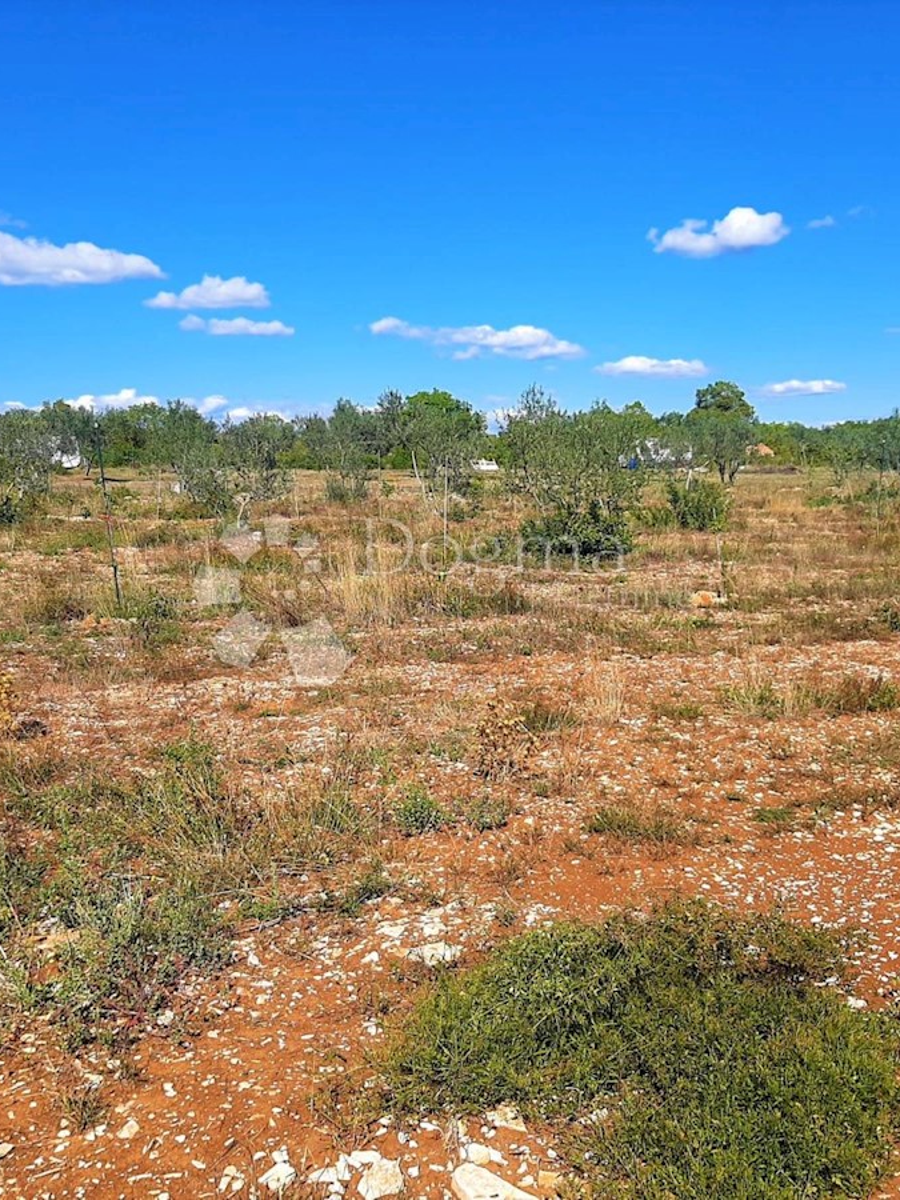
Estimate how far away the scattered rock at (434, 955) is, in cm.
401.6
